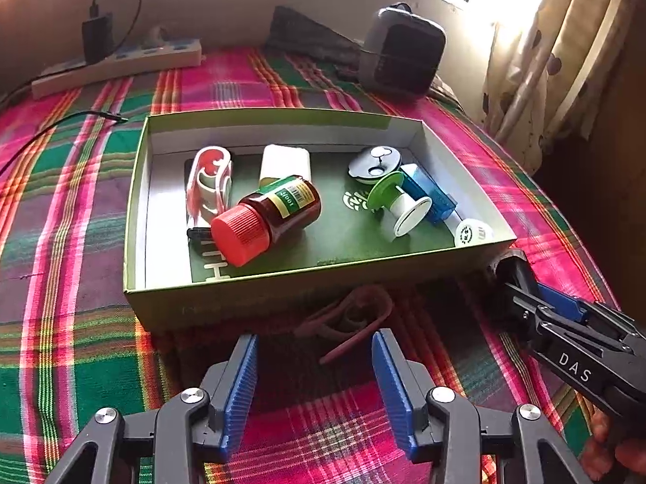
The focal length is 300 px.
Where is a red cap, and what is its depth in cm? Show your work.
Position in the image: (239, 232)
Edges: (226, 211), (255, 257)
Size in pixels = sqrt((255 - 226)**2 + (257 - 211)**2) = 54 px
True size ~ 2.6 cm
Distance = focal length * true size / size in pixels = 300 * 2.6 / 54 = 14.4 cm
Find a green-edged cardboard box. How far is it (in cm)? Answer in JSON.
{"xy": [193, 289], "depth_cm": 10.9}
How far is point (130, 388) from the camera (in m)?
0.109
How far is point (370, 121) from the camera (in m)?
0.239
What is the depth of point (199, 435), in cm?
6.5
